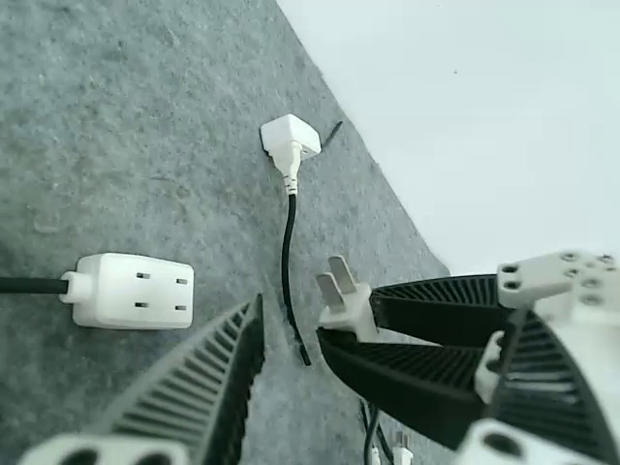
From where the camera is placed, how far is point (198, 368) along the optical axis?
0.281 ft

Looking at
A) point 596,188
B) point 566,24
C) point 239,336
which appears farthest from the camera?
point 596,188

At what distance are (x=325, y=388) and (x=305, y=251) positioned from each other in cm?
10.1

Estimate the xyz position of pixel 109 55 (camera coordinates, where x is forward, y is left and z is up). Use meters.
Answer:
(0.224, 0.101, 0.091)

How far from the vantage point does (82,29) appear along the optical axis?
0.700ft

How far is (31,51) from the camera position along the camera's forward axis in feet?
0.608

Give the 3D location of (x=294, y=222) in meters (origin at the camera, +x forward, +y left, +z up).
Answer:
(0.339, 0.010, 0.009)

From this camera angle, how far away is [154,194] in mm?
222

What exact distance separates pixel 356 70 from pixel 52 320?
0.401 m

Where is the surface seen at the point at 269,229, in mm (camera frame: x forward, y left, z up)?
(305, 27, 3)

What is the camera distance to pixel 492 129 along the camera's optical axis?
1.744 feet

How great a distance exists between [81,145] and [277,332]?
0.155 metres

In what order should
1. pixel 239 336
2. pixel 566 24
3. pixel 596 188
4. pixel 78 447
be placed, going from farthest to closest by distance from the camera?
pixel 596 188
pixel 566 24
pixel 239 336
pixel 78 447

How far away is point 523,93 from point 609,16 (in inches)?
4.07

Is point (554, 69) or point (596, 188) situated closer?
point (554, 69)

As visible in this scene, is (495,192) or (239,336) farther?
(495,192)

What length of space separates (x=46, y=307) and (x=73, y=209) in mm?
42

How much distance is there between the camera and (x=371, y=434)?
0.336m

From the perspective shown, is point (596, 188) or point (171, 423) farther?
point (596, 188)

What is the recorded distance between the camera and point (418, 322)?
0.612 feet

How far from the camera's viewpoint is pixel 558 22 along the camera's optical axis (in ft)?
1.378

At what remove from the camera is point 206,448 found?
7.2 centimetres

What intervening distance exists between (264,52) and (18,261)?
0.920 ft
